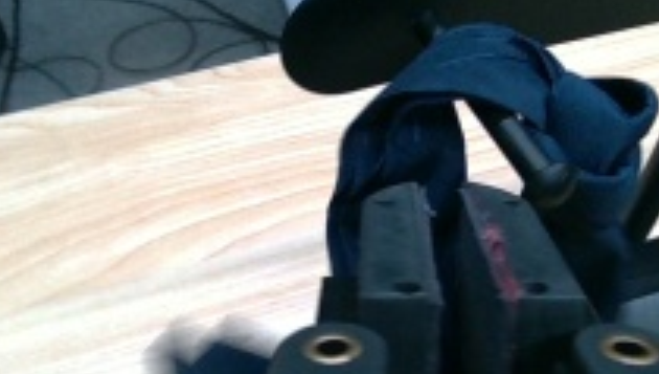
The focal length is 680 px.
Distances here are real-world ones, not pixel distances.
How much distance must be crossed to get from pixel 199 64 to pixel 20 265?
110.4 cm

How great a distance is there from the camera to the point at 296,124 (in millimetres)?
371

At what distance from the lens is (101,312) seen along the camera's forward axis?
30.2 cm

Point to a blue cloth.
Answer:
[447,124]

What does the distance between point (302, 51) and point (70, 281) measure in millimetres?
239

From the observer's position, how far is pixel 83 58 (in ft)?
4.62

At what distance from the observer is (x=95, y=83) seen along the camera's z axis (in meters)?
1.36

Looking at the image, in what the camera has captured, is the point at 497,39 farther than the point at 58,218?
No

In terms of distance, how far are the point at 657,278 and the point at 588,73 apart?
0.14 metres

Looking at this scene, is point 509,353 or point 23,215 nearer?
point 509,353

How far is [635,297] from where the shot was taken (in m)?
0.29

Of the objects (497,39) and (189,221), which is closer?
(497,39)

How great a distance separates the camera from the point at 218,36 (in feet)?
4.72

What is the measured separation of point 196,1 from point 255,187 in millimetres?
1272

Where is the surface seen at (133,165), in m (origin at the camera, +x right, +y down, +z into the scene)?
(-0.100, -0.011, 0.358)

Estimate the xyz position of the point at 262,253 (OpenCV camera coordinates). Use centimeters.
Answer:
(-3.1, 3.1, 31.9)

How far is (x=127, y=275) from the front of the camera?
1.032ft

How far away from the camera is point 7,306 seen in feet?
1.01
